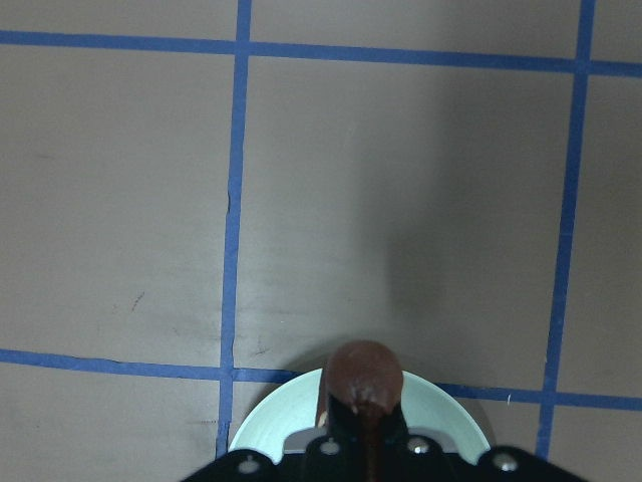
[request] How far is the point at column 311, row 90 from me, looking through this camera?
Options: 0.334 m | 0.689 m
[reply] 0.334 m
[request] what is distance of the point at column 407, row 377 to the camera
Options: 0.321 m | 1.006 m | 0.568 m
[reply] 0.321 m
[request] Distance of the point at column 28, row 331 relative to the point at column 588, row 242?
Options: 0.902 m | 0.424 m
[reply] 0.424 m
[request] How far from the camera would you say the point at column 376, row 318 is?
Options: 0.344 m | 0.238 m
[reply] 0.344 m
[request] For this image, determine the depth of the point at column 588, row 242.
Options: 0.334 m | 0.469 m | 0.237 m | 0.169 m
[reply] 0.334 m
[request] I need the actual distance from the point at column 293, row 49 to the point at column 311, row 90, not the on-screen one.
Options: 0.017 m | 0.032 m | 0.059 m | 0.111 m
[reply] 0.032 m
